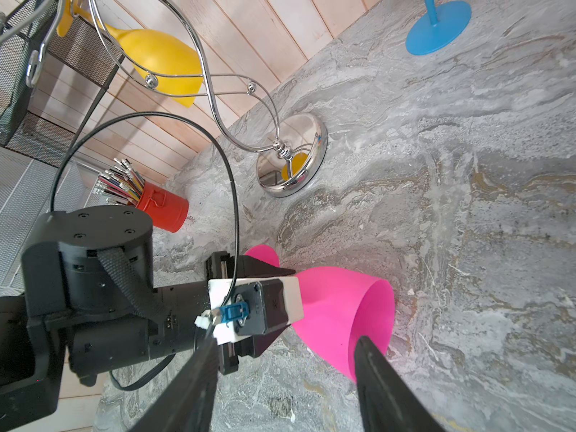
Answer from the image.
| distance camera to the surface at (568, 404) | 6.3 inches |
| the surface at (293, 72) camera range | 21.6 inches |
| range to the surface at (36, 187) | 22.6 inches |
| the surface at (280, 311) depth from viewpoint | 6.5 inches |
| nearest to cam (the surface at (480, 64)|the surface at (572, 347)) | the surface at (572, 347) |
| 3D dist the surface at (293, 72) to the surface at (480, 64) | 14.9 inches |
| the surface at (545, 399) camera distance | 6.5 inches |
